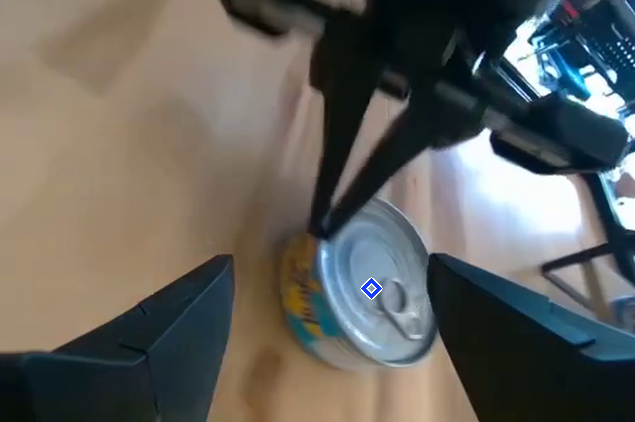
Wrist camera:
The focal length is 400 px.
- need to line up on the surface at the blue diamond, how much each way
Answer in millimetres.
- 24 millimeters right / 50 millimeters down
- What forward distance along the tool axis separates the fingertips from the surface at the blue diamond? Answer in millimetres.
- 69 millimeters
